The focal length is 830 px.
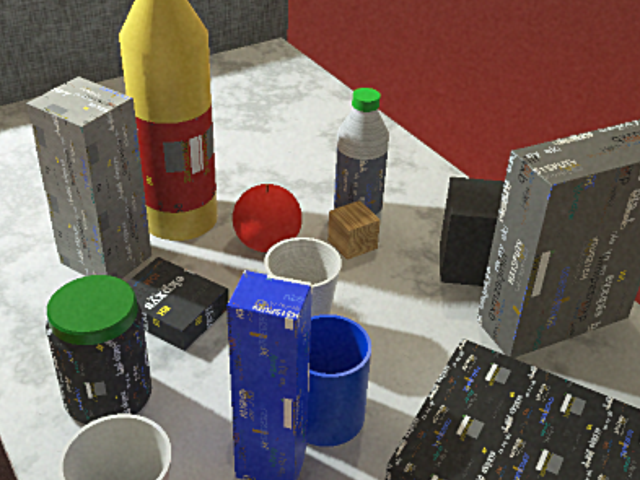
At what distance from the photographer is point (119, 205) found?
2.753ft

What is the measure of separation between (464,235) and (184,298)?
0.961 feet

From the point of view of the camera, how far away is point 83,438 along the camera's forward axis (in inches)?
24.88

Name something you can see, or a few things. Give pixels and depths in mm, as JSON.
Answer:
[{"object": "bottle", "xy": [362, 153], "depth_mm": 905}, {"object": "cup", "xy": [119, 474], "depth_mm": 669}, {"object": "box", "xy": [575, 233], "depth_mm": 737}, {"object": "cube", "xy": [354, 230], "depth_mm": 903}]

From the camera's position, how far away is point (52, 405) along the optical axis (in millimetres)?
755

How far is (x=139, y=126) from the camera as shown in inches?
33.79

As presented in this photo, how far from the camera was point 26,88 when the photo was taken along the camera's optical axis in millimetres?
1169

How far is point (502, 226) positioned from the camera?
0.77m

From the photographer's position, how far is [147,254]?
2.991ft

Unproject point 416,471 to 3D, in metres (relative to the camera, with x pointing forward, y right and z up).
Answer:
(0.683, 0.079, -0.189)

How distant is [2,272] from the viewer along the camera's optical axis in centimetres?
89.2

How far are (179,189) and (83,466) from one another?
346 millimetres

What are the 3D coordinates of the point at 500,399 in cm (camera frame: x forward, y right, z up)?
(74.5, 16.2, -14.3)
